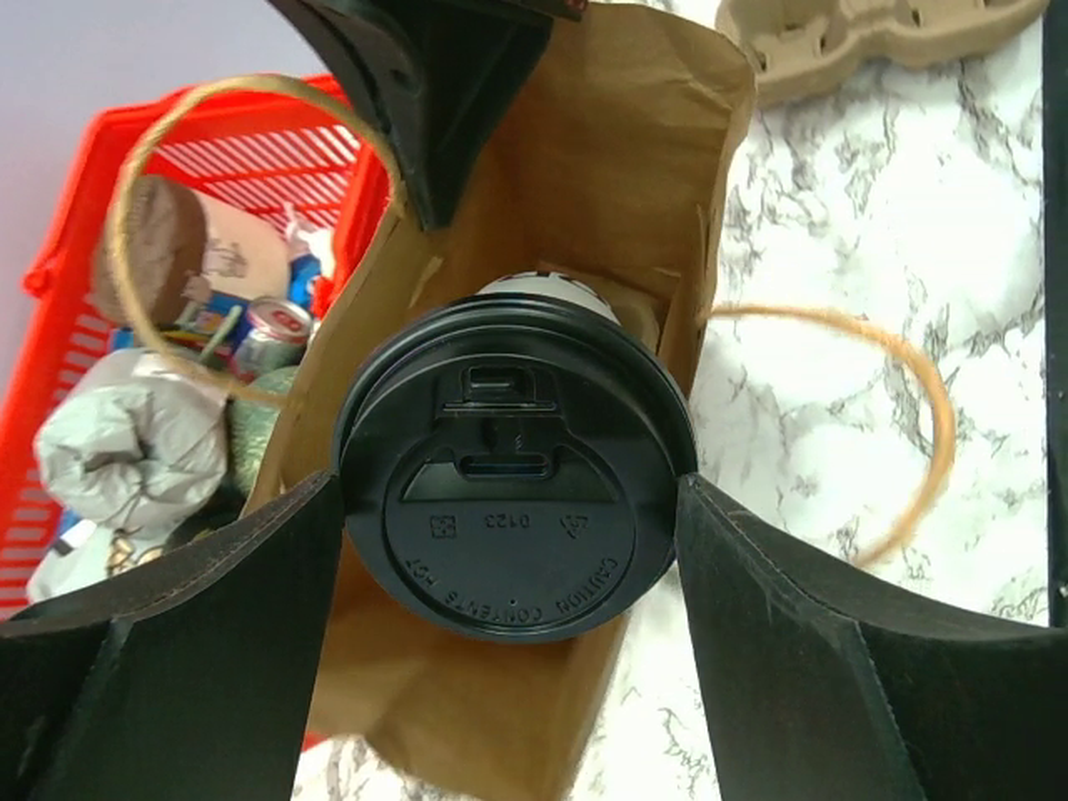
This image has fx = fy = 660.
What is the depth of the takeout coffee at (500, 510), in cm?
15.6
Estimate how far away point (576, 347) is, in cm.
13.9
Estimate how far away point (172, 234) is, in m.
0.47
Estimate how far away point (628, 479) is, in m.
0.14
